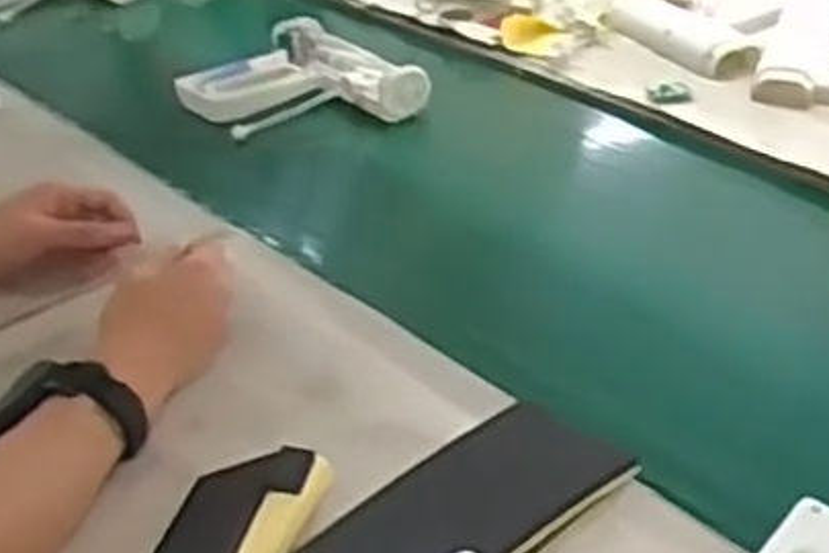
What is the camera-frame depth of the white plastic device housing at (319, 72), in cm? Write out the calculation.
Edge pixels: (176, 96), (422, 69)
Real span across the line of sight ≈ 26.4 cm
Span in the image = √((422 − 176)² + (96 − 69)²) = 247 px
Focal length ≈ 1260 px
Distance from the camera = focal length × real span ÷ span in the image = 1260 × 26.4 ÷ 247 = 134.7 cm
